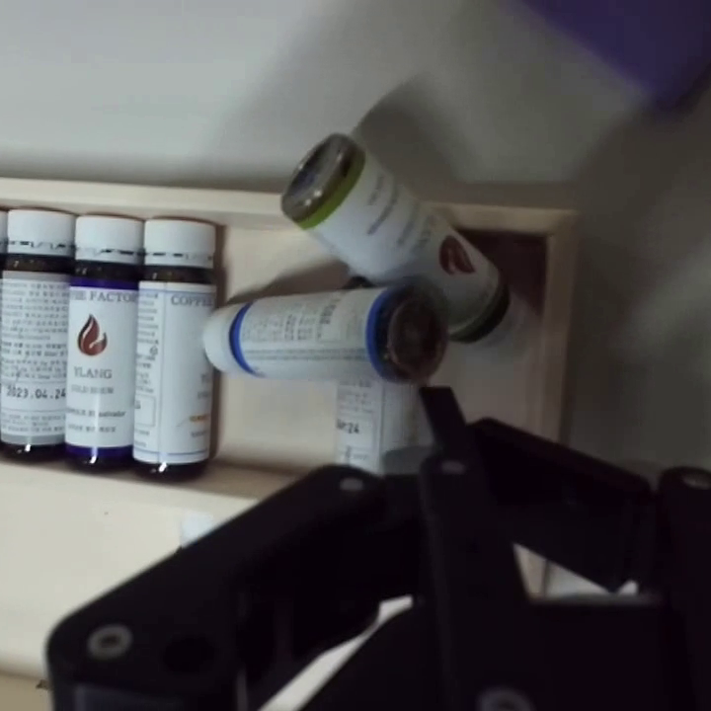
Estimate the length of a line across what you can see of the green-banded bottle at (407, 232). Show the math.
Actual span ≈ 2.2 cm
Endpoints: (368, 280), (429, 207)
Span in pixels = √((429 - 368)² + (280 - 207)²) = 95 px
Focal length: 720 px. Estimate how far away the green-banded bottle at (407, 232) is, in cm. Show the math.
Distance from the camera = focal length × actual span / span in pixels = 720 × 2.2 / 95 = 16.7 cm
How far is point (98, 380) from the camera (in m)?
0.218
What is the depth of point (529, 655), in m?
0.076
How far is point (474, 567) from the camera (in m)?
0.093
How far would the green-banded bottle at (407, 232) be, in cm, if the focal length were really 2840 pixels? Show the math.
Distance from the camera = focal length × actual span / span in pixels = 2840 × 2.2 / 95 = 65.8 cm
